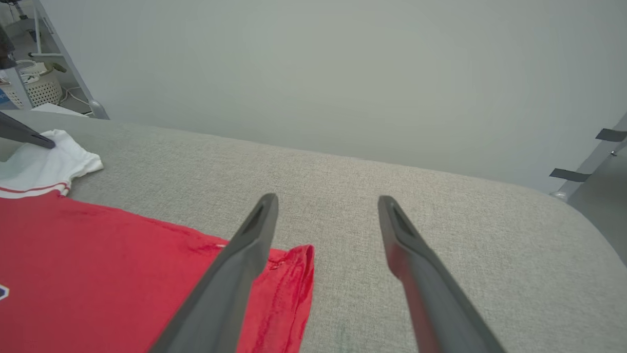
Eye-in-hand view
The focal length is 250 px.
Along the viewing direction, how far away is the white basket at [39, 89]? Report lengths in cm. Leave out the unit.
113.2
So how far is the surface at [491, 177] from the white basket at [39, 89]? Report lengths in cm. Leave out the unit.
179.2
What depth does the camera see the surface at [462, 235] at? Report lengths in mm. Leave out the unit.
250
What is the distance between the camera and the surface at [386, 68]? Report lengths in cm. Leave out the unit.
42.0
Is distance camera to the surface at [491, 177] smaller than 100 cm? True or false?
True.
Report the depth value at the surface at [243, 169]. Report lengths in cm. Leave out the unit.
31.7
